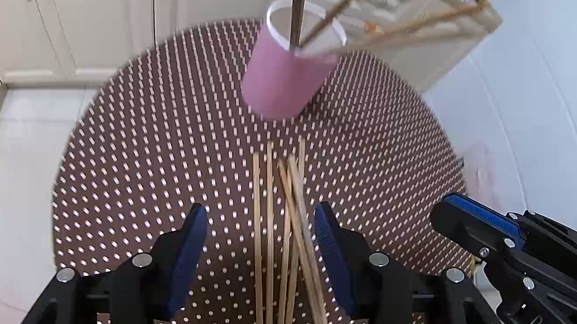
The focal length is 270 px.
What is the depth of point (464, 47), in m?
0.832
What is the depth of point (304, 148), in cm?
29.5
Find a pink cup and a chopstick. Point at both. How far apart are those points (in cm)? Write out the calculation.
Pink cup: pixel (281, 79), depth ~ 24.4 cm
Chopstick: pixel (255, 156), depth ~ 27.5 cm
Gap in the image plane ~ 7.7 cm
Depth gap = 27.5 - 24.4 = 3.1 cm
Total distance = sqrt(gap in the image plane**2 + depth gap**2) = sqrt(7.7**2 + 3.1**2) = 8.3 cm
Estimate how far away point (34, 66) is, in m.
0.756
